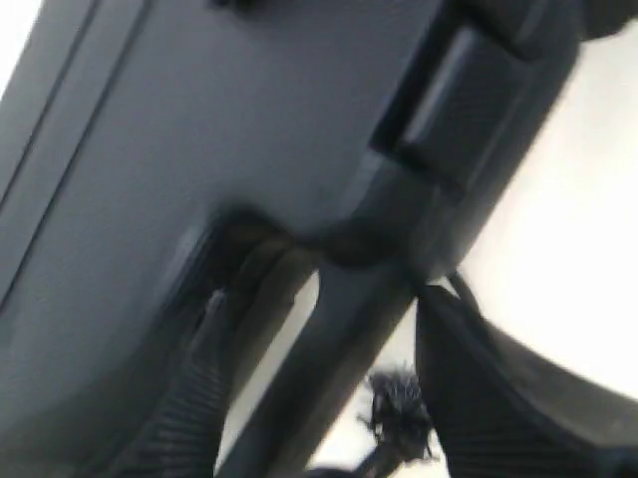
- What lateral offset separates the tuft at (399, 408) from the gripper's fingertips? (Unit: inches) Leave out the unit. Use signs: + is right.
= 1.6
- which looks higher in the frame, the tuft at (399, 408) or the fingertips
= The fingertips
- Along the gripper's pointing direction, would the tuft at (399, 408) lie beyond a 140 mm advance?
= No
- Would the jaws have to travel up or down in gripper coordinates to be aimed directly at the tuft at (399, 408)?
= down
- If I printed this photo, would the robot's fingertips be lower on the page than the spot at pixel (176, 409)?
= No
